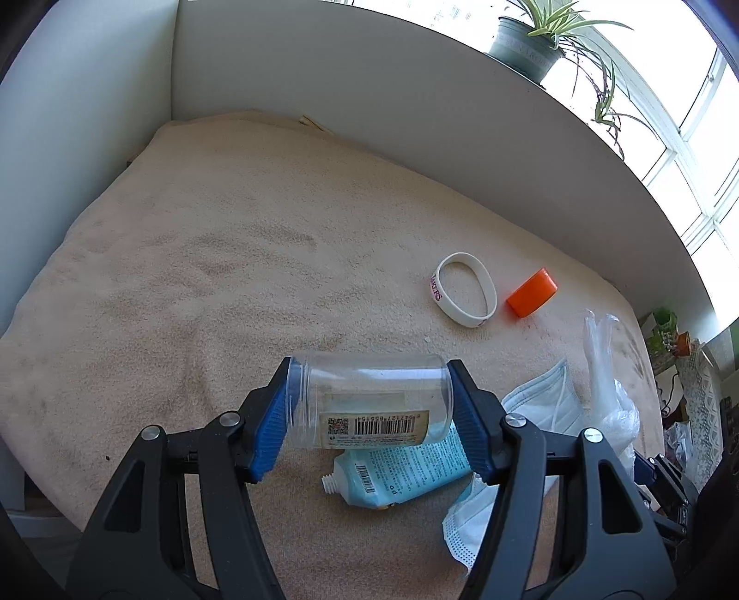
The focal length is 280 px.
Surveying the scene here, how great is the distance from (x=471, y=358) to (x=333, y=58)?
1.103ft

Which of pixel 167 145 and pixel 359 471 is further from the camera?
pixel 167 145

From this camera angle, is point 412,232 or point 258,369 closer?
point 258,369

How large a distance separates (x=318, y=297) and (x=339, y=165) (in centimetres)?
17.1

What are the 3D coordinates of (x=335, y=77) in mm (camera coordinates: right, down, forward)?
(-41, -249, 261)

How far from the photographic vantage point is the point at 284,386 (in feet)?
0.309

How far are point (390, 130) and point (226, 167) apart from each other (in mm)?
195

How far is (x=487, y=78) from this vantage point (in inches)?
9.14

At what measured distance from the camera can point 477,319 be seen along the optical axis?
0.633ft

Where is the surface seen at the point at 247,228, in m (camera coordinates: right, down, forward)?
(-0.093, -0.049, 0.198)

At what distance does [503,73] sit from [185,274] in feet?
1.193

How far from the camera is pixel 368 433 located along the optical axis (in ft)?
0.306

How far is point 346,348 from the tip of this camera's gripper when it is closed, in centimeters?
3.6

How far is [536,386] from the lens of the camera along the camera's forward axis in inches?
7.09

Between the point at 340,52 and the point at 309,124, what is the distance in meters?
0.104

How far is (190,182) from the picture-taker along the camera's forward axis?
0.691 ft

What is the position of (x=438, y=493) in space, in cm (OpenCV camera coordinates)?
(3.7, 11.1, 12.5)

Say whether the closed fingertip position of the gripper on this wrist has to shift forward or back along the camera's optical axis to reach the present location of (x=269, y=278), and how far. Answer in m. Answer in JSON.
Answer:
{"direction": "forward", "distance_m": 0.049}

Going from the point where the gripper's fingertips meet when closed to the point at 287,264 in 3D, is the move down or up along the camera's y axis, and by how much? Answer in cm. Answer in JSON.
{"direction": "up", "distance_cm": 5.4}

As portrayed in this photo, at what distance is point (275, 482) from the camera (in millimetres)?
110

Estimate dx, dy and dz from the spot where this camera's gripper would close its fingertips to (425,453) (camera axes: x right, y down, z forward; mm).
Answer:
(29, 50, 0)

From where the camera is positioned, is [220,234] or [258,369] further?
[220,234]

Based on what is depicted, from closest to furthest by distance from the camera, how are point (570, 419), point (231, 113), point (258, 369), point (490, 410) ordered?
point (490, 410)
point (258, 369)
point (570, 419)
point (231, 113)

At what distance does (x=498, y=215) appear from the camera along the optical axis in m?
0.331

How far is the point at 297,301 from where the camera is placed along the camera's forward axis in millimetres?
176

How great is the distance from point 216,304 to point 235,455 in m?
0.118

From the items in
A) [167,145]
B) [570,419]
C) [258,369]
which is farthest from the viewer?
[167,145]
